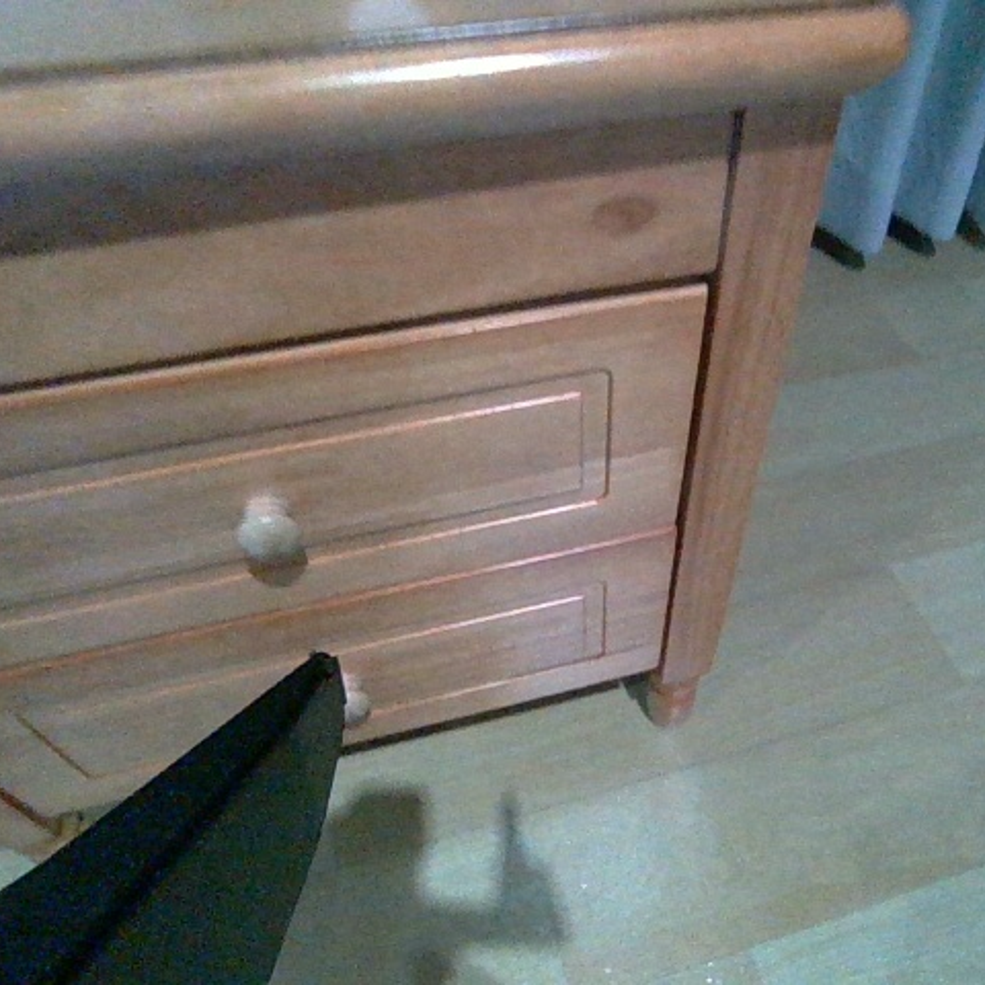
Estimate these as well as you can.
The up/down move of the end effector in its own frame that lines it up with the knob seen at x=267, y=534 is 10.5 centimeters down.
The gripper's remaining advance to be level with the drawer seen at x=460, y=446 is 22.5 centimeters.
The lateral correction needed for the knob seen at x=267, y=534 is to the left.
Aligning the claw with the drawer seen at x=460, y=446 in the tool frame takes 6.7 centimeters to the left and 7.8 centimeters down.
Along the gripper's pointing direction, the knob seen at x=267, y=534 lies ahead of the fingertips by 20.0 centimeters.
